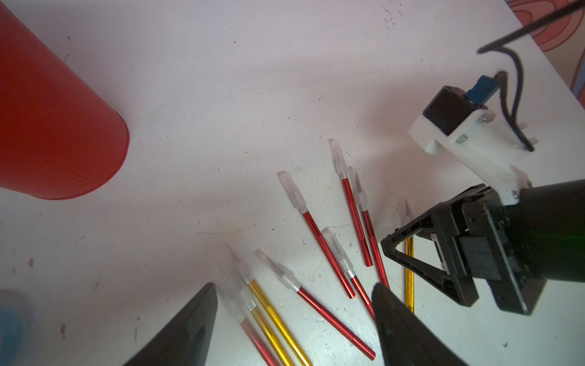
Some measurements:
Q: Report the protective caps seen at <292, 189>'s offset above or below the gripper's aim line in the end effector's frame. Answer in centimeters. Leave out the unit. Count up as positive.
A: -2.6
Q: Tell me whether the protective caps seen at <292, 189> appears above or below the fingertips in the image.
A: Above.
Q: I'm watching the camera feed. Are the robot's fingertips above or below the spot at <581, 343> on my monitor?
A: Above.
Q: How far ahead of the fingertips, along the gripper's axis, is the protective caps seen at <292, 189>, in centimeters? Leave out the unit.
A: 13.9
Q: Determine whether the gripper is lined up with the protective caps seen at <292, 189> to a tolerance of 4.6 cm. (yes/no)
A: Yes.
